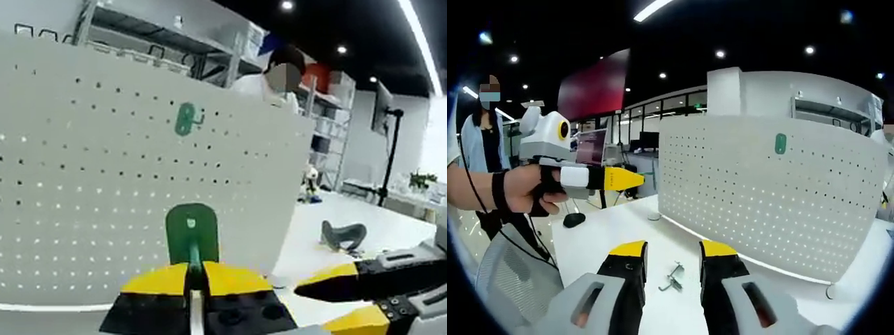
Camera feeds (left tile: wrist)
Input: What's the minimum gripper opening that fits around the green hook plate near (191, 235), in metres? Format: JSON
Output: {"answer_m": 0.023}
Input: Estimate the distance that separates the green hook plate near (191, 235) and the white pegboard near (52, 180). Measure in metres. Format: JSON
Output: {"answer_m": 0.243}
Input: How far away from the viewer does the white pegboard near (52, 180) sit, in metres? Format: JSON
Output: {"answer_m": 0.302}
